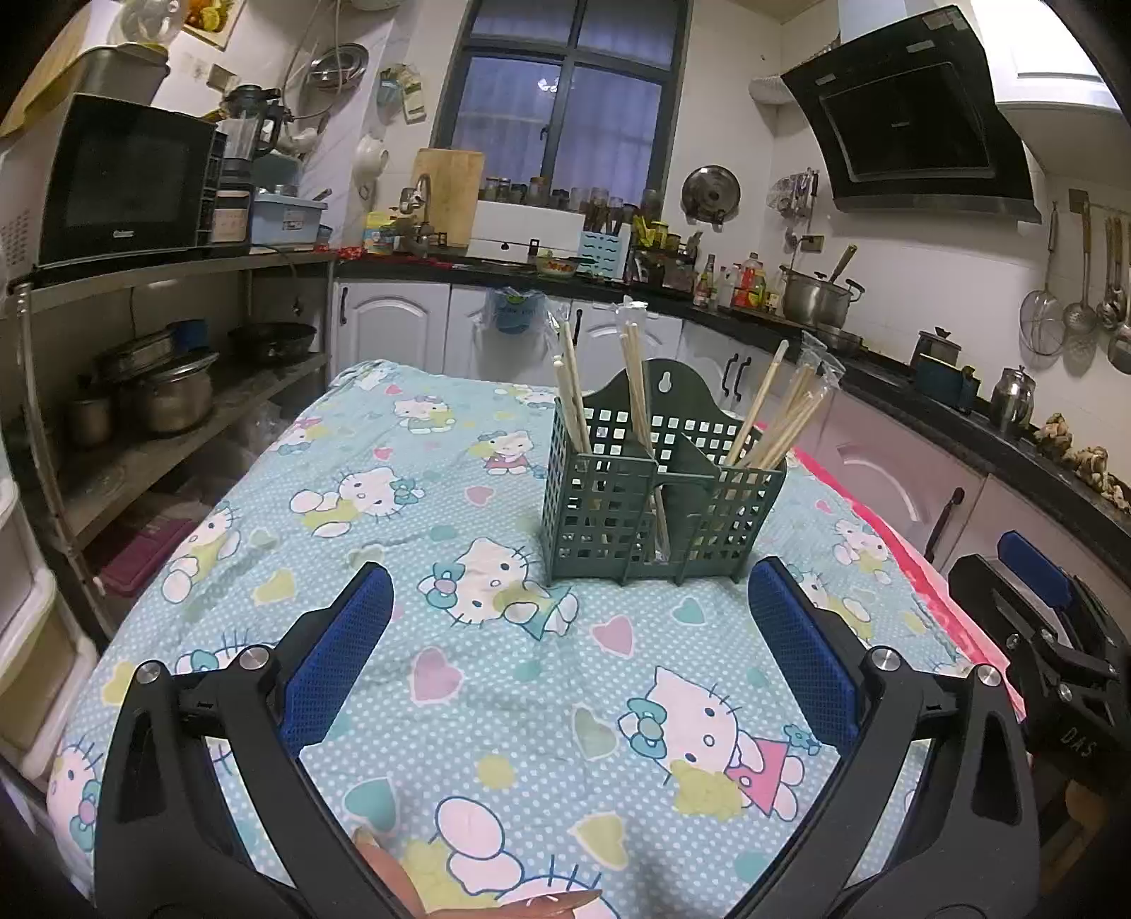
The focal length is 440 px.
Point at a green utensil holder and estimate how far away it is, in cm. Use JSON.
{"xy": [599, 518], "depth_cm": 29.9}
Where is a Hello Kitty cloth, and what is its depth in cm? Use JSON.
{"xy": [528, 735], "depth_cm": 19.1}
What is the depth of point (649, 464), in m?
0.284
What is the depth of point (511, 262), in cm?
180.9
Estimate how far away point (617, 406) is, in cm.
34.1
